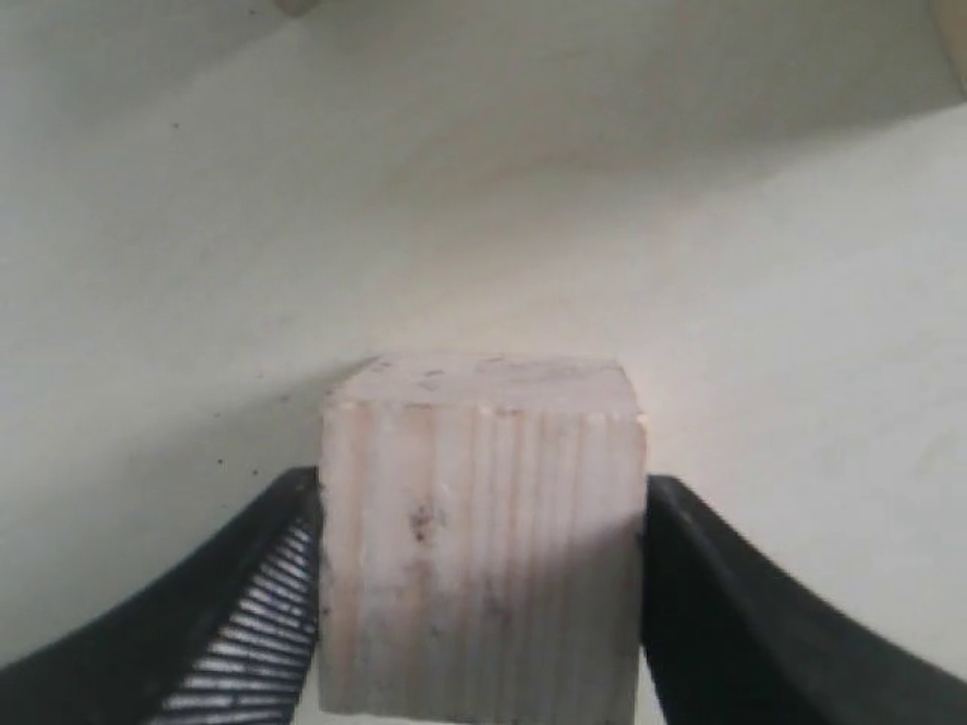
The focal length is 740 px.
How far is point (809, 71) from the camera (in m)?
0.14
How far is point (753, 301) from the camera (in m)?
0.15
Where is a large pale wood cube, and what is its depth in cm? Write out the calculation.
Pixel: (481, 476)
Endpoints: (324, 535), (638, 542)
Apparent size = sqrt((638 - 324)^2 + (542 - 535)^2) = 314 px
Real size: about 4.3 cm
Depth = focal length * real size / apparent size = 740 * 4.3 / 314 = 10.1 cm
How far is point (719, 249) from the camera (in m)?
0.15
